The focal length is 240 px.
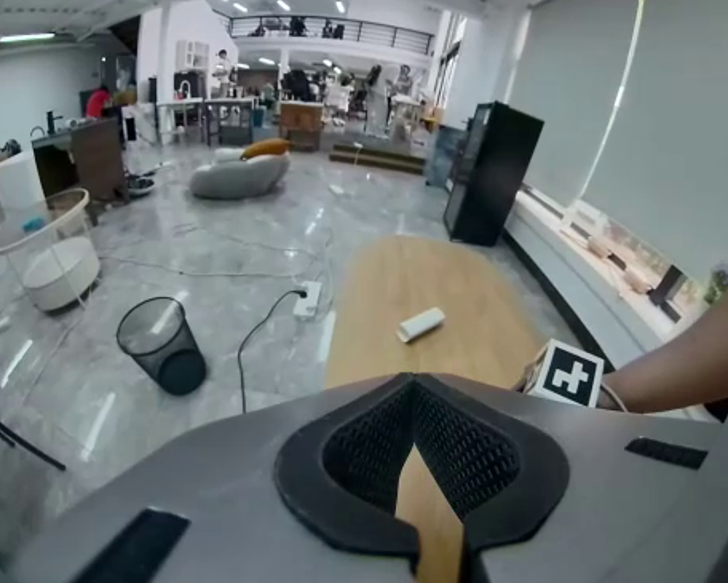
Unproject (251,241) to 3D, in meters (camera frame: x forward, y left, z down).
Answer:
(1.480, 0.718, -0.295)

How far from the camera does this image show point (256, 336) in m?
0.986

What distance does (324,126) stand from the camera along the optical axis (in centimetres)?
451.6

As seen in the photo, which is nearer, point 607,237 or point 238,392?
point 238,392

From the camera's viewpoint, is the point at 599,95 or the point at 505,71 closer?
the point at 599,95

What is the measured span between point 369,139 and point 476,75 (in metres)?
2.112

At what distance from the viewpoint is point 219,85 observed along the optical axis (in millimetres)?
4068

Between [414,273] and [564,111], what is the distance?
2064 millimetres

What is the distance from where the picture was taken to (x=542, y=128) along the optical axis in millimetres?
1090

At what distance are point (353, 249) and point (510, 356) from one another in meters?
1.211

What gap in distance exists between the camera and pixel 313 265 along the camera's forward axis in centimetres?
136.8

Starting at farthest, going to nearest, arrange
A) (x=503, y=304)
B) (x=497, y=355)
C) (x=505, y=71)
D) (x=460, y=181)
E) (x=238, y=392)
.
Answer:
1. (x=505, y=71)
2. (x=460, y=181)
3. (x=238, y=392)
4. (x=503, y=304)
5. (x=497, y=355)

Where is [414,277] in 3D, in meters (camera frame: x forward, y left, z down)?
(0.641, -0.135, -0.037)

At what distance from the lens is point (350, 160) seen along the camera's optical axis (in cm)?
323.7

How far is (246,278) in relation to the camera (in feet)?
4.039

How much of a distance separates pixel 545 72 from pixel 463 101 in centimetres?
192.6

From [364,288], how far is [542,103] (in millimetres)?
2495

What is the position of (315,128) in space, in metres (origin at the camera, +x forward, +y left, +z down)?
(3.275, 0.847, -2.486)

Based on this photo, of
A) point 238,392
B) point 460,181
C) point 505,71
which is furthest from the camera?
point 505,71

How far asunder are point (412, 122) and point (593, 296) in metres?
4.559

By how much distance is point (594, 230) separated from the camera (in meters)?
1.176

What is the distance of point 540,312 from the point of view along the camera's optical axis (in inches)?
48.64

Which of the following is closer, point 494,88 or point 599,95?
point 599,95
